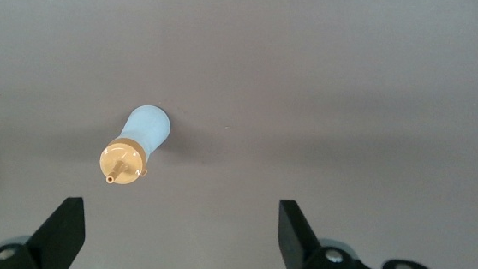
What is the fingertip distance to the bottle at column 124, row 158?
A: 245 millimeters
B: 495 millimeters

A

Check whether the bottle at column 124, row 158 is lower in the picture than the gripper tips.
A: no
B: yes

A

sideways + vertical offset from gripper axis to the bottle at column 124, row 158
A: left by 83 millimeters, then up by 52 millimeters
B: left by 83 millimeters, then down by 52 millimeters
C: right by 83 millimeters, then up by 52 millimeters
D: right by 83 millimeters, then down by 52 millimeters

B

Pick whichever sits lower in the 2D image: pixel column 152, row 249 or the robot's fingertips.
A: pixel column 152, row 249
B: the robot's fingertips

A

